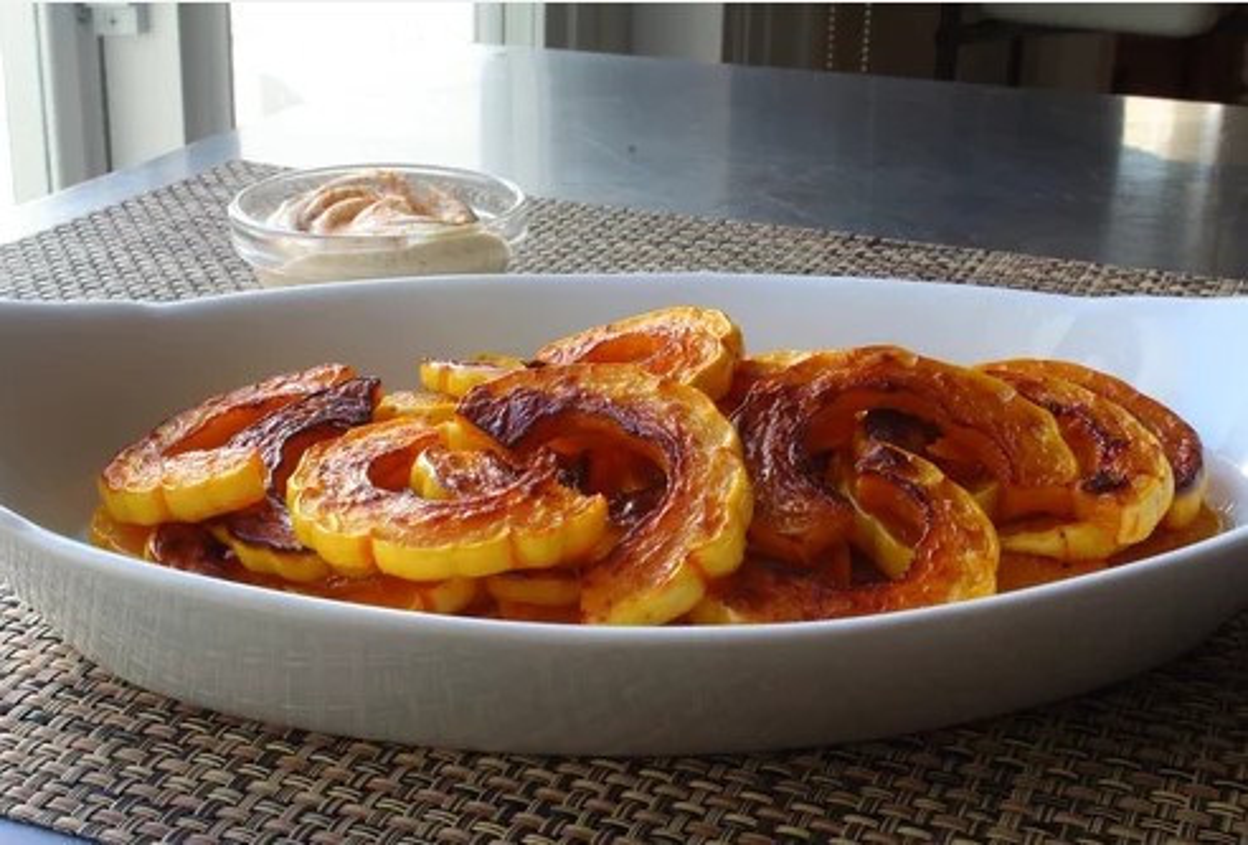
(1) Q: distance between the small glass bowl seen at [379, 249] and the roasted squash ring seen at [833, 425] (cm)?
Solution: 23.8 cm
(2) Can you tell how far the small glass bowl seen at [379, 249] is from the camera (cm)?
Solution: 87.1 cm
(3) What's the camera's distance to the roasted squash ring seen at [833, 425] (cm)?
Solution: 67.3 cm
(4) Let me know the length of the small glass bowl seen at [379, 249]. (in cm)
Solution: 9.1 cm
